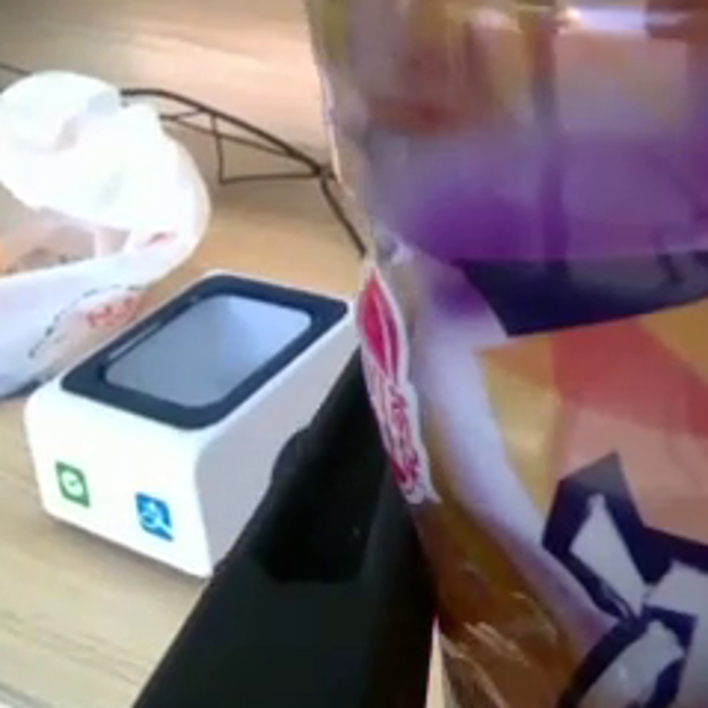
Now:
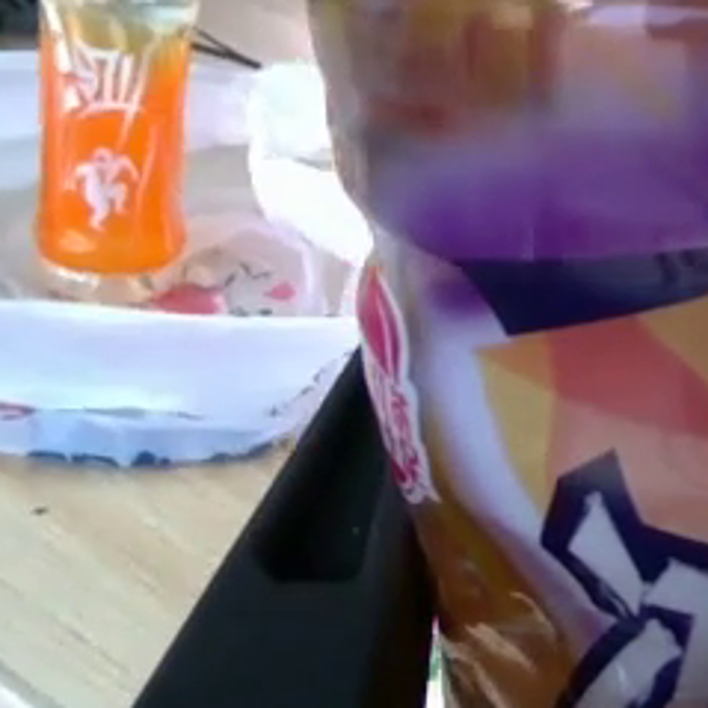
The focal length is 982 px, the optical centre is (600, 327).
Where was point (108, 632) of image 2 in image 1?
out of view
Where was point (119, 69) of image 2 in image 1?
out of view
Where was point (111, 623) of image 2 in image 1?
out of view
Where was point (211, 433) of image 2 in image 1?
out of view
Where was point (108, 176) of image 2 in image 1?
out of view
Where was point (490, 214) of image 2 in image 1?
on the gripper
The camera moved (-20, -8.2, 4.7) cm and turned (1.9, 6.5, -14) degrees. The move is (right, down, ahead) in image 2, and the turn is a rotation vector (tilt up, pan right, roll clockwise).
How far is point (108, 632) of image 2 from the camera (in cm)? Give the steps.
Match in image 1: out of view, so can't triangulate
Estimated depth ≈ 31.9 cm
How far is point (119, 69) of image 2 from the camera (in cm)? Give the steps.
Match in image 1: out of view, so can't triangulate
Estimated depth ≈ 43.7 cm
